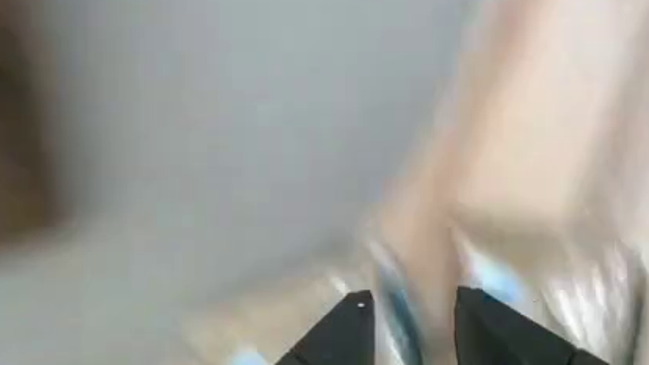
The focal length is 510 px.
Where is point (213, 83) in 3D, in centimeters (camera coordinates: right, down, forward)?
(-3.6, -3.2, 17.2)

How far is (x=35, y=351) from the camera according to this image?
0.599 ft

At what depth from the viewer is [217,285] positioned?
0.177m

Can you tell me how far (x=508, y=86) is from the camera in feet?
0.548

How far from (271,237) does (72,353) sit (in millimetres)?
83

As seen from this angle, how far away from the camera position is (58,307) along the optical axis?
18.1 cm

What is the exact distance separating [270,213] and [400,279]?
0.050 meters

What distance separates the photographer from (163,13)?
0.171 m

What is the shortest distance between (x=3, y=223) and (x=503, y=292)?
172 mm

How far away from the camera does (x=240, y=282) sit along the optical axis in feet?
0.579

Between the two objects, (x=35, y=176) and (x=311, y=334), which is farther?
(x=35, y=176)

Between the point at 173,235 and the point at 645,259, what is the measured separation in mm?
165

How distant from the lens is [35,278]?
180 millimetres

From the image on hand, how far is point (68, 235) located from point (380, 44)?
123mm

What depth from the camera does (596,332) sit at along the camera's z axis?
0.555 feet

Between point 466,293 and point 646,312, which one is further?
point 646,312

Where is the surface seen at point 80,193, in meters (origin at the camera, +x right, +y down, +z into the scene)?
(-0.082, 0.004, 0.177)

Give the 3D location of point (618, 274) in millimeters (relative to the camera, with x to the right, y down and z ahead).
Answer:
(104, 32, 170)

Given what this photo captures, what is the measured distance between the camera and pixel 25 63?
174mm

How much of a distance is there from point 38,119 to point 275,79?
0.261 ft

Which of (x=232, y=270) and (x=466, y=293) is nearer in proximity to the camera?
(x=466, y=293)
